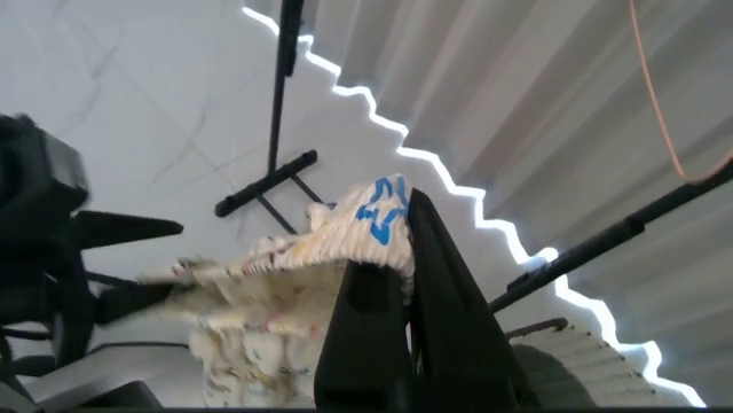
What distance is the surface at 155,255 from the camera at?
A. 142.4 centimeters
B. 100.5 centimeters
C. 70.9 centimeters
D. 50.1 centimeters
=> B.
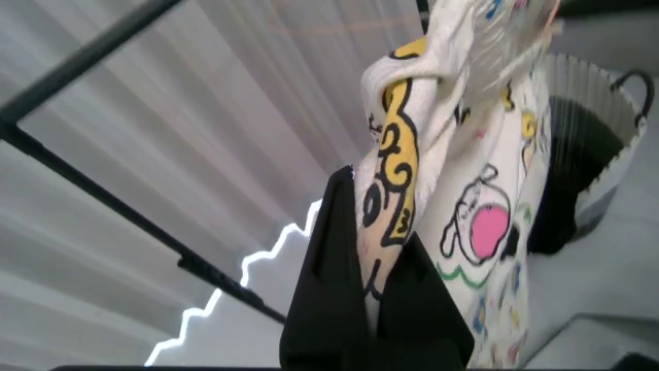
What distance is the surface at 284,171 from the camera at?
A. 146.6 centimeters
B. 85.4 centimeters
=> A.
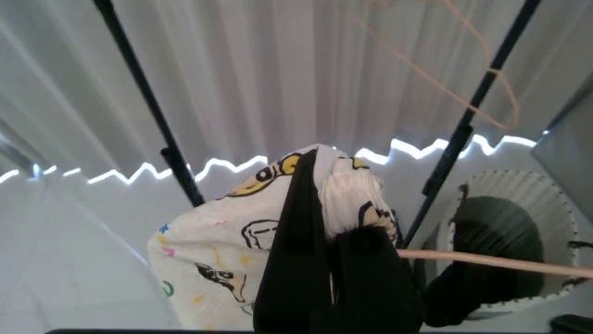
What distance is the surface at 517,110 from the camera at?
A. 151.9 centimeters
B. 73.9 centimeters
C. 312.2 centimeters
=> A.
